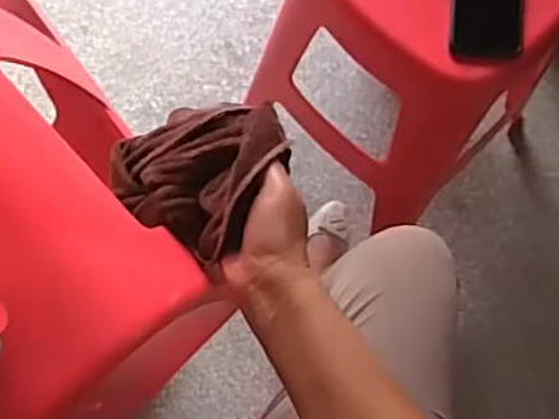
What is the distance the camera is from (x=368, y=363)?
1.536 feet

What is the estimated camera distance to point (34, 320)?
0.446 m

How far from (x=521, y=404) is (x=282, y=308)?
2.569ft

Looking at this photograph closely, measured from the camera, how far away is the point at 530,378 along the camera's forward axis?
3.715 feet

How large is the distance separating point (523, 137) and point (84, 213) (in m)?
1.026

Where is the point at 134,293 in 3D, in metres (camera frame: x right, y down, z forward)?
(-0.099, 0.058, 0.471)

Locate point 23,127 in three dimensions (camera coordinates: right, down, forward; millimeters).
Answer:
(-172, -54, 472)

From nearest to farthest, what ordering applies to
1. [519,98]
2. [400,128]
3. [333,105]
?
[400,128], [519,98], [333,105]

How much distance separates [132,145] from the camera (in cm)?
61.0

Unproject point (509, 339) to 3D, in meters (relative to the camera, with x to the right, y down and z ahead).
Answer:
(0.380, 0.216, 1.156)

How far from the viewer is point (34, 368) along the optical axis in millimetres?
444

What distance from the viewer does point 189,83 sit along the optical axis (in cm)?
129.1

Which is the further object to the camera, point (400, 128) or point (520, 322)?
point (520, 322)

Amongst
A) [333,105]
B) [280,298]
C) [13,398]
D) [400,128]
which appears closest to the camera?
[13,398]

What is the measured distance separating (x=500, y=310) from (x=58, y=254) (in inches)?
35.20

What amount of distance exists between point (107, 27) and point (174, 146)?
2.768ft

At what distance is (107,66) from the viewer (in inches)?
50.89

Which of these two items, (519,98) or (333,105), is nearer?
(519,98)

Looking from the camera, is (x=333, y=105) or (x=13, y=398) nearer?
(x=13, y=398)

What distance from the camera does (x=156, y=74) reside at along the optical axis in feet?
4.237

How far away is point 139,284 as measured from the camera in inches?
18.63

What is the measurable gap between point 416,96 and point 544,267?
0.499m

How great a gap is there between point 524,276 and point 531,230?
0.085 meters
